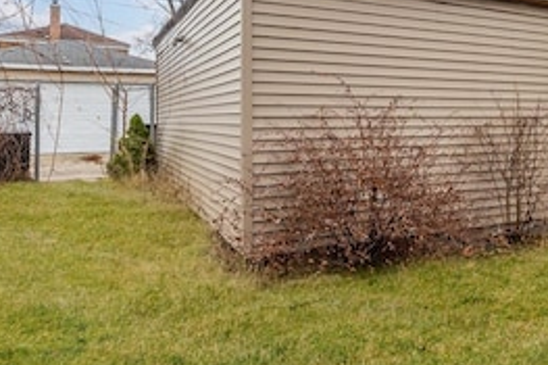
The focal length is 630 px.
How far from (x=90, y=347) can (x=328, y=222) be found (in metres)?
1.88

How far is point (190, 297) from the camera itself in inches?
184

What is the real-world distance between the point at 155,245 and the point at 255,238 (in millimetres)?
1463

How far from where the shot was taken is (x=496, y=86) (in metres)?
6.18

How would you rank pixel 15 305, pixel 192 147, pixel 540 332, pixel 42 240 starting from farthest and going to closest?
pixel 192 147, pixel 42 240, pixel 15 305, pixel 540 332

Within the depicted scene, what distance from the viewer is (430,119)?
585 cm

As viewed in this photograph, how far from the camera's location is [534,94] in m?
6.42

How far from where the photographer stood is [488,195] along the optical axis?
6159 millimetres

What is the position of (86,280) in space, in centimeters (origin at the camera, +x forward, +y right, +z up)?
(521, -131, -69)

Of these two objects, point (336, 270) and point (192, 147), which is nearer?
point (336, 270)

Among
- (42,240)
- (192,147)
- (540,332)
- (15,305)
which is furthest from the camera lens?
(192,147)

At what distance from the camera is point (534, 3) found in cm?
628

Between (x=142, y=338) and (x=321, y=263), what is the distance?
1672mm

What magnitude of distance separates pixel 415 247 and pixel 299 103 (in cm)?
155

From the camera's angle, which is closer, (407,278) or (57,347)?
(57,347)

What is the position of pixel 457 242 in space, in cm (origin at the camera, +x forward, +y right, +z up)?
(555, 166, -55)

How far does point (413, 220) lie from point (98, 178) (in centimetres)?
887

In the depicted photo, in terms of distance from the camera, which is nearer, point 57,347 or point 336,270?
point 57,347

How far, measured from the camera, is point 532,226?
6197 millimetres

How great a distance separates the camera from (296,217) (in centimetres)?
507

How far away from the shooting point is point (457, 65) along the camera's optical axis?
5.95 metres

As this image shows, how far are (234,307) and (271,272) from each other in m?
0.73

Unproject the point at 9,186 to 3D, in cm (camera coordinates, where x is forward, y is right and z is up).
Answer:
(1062, -378, 1)
